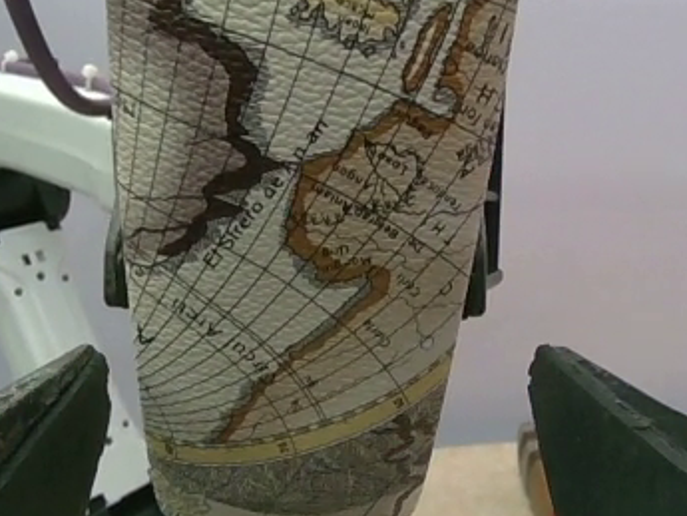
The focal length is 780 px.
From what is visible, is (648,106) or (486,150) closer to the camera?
(486,150)

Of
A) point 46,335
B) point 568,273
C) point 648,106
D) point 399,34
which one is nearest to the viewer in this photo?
point 399,34

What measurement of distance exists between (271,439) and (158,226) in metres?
0.05

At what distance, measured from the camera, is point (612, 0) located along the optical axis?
0.76 metres

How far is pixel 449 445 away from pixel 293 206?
826 millimetres

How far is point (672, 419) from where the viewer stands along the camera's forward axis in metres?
0.10

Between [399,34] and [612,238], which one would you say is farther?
[612,238]

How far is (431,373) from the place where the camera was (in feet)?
0.48

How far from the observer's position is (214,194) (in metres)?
0.12

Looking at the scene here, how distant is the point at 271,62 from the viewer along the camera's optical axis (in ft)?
0.35

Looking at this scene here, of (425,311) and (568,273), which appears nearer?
(425,311)

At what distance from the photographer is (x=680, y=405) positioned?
2.993ft

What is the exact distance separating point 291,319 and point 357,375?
17 mm

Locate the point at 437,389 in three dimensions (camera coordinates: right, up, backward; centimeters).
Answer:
(1.8, -2.5, -15.2)

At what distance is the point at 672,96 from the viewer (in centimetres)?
79.6

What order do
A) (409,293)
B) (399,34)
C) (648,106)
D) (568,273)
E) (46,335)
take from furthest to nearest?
(568,273), (648,106), (46,335), (409,293), (399,34)

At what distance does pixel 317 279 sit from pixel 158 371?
1.47 inches

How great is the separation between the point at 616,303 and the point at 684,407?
0.545 ft

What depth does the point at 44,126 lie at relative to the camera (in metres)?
0.43

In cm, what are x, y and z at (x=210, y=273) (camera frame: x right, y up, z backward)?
(-2.2, -0.3, -12.8)

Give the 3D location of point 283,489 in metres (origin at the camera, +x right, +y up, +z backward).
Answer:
(-0.012, -0.046, -0.155)

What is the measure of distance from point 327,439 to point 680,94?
76.3cm

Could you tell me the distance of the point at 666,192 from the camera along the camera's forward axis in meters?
0.83
